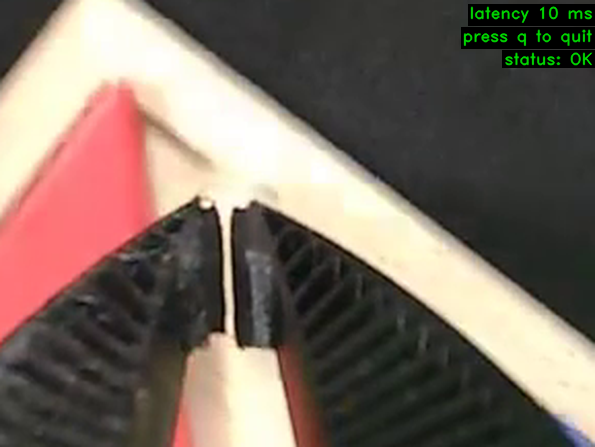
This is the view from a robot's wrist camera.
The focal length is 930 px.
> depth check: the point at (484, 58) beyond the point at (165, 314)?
yep
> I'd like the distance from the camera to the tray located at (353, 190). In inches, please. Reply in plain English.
The tray located at (353, 190) lies at roughly 5.3 in from the camera.
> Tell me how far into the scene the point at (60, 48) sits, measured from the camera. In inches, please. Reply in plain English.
The point at (60, 48) has a depth from the camera of 5.1 in.
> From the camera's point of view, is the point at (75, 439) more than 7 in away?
nope
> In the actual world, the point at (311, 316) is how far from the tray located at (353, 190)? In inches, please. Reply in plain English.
Taking depth into account, the point at (311, 316) and the tray located at (353, 190) are 1.2 in apart.
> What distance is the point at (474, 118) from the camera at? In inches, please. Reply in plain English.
The point at (474, 118) lies at roughly 5.4 in from the camera.
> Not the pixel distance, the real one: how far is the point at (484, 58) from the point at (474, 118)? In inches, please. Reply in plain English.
The real-world distance between the point at (484, 58) and the point at (474, 118) is approximately 0.4 in.
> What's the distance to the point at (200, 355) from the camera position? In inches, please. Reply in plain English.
The camera is separated from the point at (200, 355) by 5.7 in.
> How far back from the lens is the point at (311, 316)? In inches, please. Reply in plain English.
From where the picture was taken, the point at (311, 316) is about 4.3 in away.
